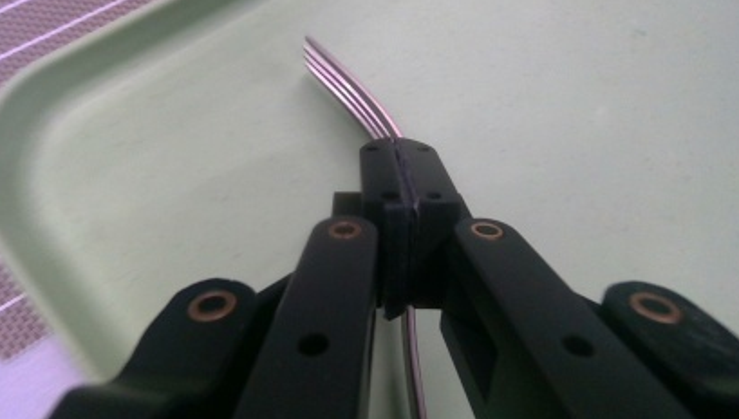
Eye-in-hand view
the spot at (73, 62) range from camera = 4.1 inches.
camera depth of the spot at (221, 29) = 4.8 inches.
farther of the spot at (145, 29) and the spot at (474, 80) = The spot at (474, 80).
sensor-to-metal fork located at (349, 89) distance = 4.9 inches.
